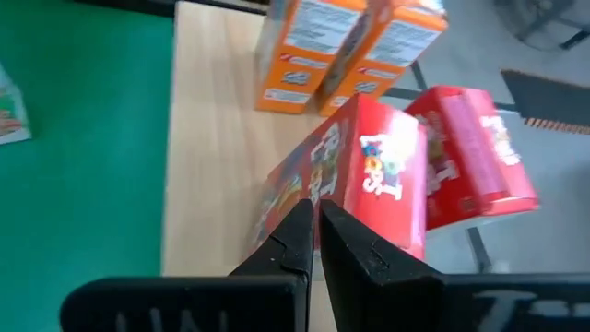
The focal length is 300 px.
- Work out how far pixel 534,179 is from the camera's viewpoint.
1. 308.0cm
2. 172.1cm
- 2.
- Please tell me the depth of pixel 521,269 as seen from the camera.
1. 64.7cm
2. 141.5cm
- 2.
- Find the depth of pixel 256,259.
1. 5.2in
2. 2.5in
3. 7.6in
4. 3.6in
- 2.
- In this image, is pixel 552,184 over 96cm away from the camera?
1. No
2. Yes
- 2.
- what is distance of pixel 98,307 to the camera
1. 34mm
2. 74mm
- 1.
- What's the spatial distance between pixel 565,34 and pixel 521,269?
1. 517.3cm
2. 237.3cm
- 2.
